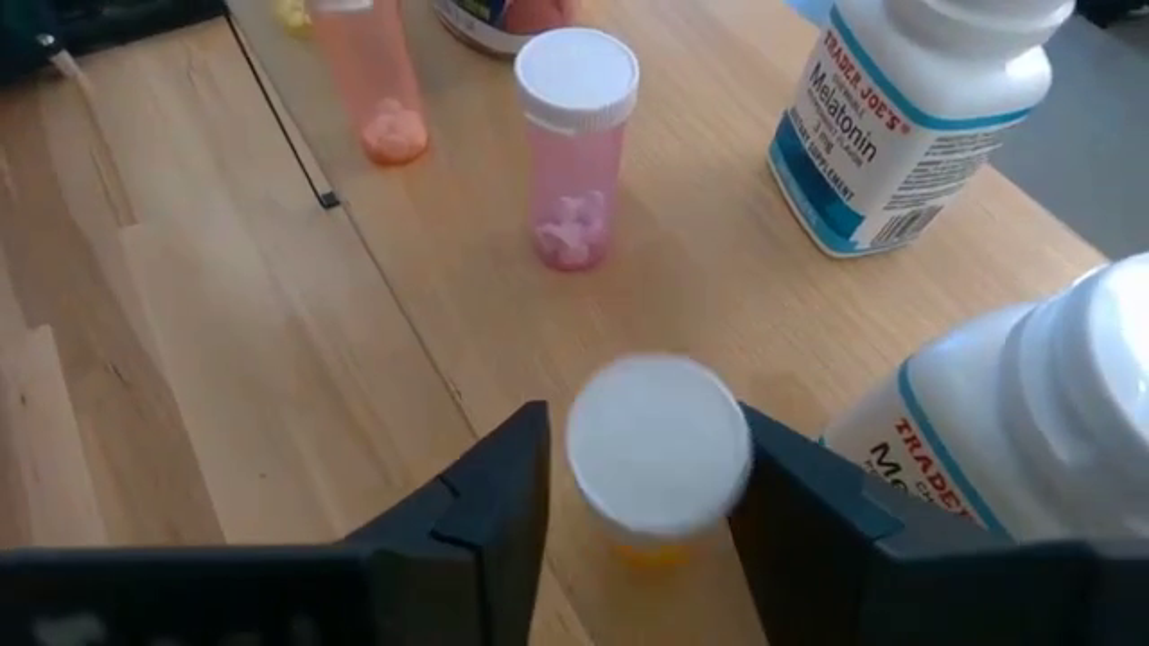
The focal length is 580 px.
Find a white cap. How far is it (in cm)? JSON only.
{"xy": [656, 447], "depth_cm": 8.3}
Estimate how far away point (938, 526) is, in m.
0.06
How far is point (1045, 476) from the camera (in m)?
0.08
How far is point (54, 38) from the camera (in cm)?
38.5
